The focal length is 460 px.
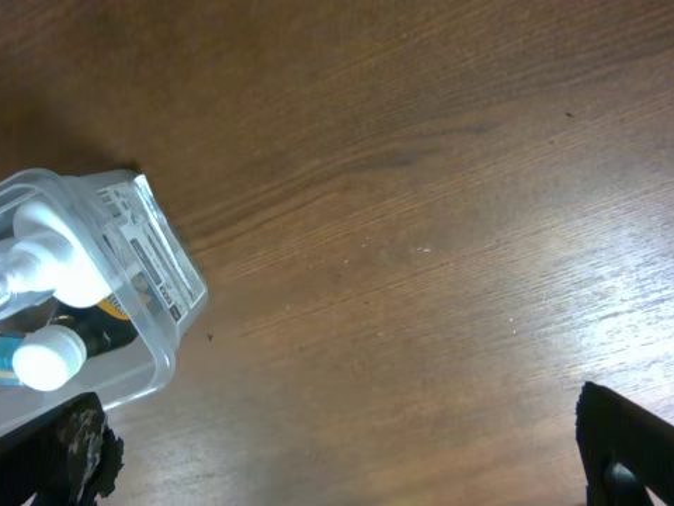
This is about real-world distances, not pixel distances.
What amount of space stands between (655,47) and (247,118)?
24.5 centimetres

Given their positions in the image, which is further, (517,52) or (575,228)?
(575,228)

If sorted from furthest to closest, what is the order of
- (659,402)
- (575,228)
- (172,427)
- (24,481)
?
1. (172,427)
2. (659,402)
3. (575,228)
4. (24,481)

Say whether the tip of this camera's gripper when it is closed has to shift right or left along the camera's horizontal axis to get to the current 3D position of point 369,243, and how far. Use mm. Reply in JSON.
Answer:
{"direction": "right", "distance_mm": 26}

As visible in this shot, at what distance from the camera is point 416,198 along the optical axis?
0.303m

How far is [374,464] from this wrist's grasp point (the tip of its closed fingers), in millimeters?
315

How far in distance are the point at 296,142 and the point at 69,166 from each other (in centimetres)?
16.5

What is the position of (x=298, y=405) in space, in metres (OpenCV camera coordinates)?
(-0.031, 0.122, 0.363)

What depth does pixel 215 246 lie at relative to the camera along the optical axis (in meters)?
0.325

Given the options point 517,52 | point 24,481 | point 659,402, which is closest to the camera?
point 24,481

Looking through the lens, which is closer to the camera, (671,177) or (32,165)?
(671,177)

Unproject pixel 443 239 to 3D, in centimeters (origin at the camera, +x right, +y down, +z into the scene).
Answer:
(7.1, -0.9, 31.0)

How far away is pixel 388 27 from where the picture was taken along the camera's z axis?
0.272 m

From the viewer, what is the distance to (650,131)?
10.97 inches

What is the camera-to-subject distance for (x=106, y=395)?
261 mm

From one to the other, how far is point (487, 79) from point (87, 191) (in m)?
0.238

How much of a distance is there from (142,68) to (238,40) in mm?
67

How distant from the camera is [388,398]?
1.161 feet

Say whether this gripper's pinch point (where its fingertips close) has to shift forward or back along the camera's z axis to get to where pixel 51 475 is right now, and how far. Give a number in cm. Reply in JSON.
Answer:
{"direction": "back", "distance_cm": 2.1}

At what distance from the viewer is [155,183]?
0.314m

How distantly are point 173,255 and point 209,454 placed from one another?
0.623 ft

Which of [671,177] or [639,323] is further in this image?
[639,323]

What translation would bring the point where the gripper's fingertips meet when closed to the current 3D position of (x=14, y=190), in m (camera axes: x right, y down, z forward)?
(-0.154, -0.065, 0.121)

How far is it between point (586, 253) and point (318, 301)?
0.605 feet

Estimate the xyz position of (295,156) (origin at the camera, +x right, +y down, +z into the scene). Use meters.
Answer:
(-0.027, -0.063, 0.300)

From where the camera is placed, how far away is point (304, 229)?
0.316 metres

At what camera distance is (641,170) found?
0.286 meters
